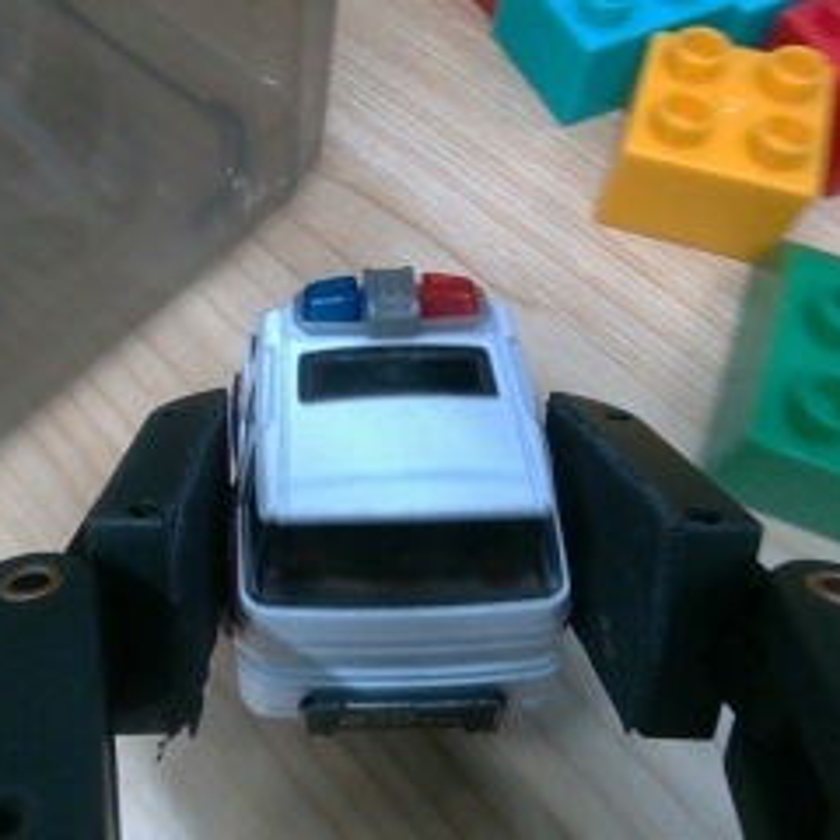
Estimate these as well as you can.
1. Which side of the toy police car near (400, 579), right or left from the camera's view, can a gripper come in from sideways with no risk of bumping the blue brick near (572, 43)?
Left.
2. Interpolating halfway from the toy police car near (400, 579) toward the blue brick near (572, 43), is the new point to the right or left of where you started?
Right.
